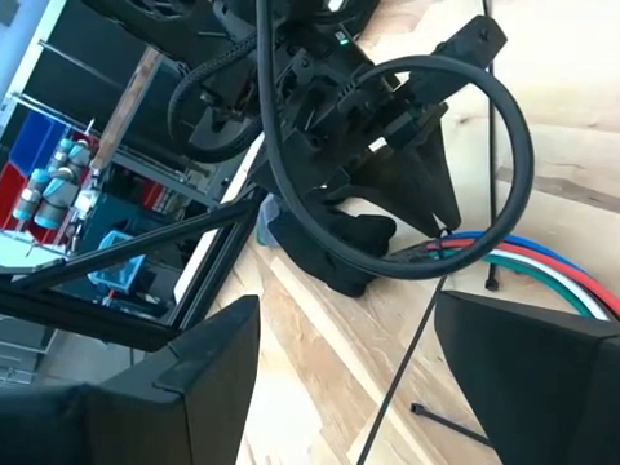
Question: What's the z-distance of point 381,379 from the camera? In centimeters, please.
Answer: 29.3

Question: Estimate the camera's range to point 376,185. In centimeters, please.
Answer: 27.8

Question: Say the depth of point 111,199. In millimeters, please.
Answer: 2227

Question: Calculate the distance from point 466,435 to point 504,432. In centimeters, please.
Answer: 16.9

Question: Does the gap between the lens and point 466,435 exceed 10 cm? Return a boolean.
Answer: true

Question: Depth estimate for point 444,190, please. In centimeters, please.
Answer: 27.8

